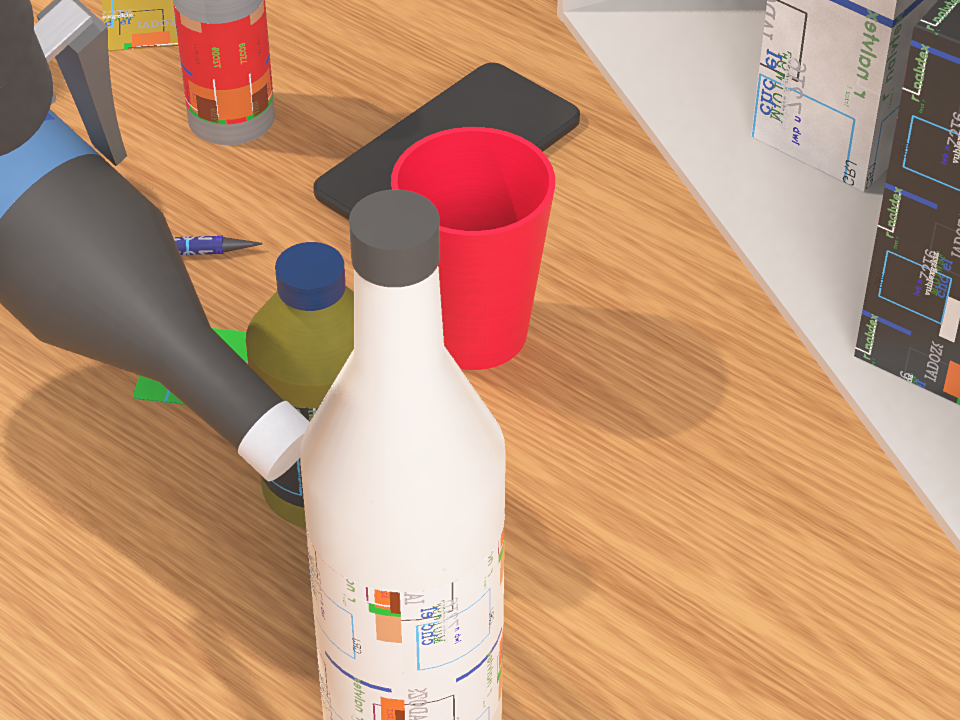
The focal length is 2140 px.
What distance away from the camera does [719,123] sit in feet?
3.943

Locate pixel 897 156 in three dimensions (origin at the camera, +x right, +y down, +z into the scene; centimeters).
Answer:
(19.1, -9.3, 97.6)

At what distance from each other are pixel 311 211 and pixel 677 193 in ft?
0.658

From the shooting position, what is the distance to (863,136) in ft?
3.730

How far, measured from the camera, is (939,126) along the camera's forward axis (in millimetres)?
951

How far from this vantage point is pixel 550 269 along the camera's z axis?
1129 mm

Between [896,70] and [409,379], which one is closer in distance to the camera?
[409,379]

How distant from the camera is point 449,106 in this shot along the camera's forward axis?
121.0 centimetres

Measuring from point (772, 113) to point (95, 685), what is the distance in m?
0.489

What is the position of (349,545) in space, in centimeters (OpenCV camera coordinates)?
(-4.8, 6.8, 77.8)

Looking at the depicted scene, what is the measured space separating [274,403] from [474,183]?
0.731ft

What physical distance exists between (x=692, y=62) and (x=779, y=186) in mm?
116

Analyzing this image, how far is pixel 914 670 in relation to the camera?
948 millimetres

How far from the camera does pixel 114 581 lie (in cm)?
98.3

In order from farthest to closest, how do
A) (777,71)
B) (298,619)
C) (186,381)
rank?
(777,71), (298,619), (186,381)

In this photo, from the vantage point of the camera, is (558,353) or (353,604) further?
(558,353)

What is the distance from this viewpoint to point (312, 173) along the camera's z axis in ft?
3.879
